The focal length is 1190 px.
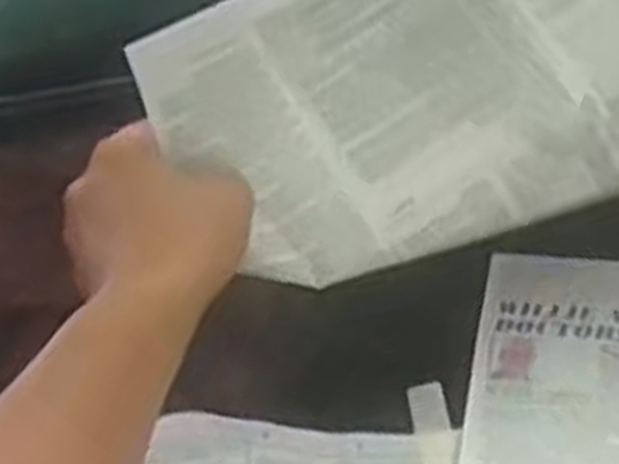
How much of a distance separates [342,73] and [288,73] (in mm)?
29

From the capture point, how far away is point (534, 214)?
62.0 centimetres

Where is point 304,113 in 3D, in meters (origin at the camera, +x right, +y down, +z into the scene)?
(-0.003, -0.064, 0.644)

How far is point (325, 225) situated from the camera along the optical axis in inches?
24.48

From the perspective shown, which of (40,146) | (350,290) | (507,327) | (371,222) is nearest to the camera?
(371,222)

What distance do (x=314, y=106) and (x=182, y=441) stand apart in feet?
0.629

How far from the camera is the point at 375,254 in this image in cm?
62.0

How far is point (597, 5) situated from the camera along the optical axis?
2.069 feet

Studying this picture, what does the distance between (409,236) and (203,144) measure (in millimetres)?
117

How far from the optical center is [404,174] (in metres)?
0.623

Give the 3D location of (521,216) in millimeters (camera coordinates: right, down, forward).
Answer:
(109, -8, 619)

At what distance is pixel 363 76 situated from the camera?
0.647 m

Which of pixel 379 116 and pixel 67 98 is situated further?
pixel 67 98

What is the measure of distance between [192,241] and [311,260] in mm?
113

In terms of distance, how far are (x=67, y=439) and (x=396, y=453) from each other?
0.233 metres

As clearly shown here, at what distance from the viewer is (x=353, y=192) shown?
624 mm

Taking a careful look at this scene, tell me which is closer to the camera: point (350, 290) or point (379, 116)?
point (379, 116)

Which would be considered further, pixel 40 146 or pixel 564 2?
pixel 40 146

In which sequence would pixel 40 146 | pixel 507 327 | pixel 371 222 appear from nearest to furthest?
1. pixel 371 222
2. pixel 507 327
3. pixel 40 146

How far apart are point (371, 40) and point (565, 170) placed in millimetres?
127

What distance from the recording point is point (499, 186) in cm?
61.5

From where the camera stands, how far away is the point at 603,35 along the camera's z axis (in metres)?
0.625

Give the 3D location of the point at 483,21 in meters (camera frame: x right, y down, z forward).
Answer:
(0.093, -0.113, 0.642)
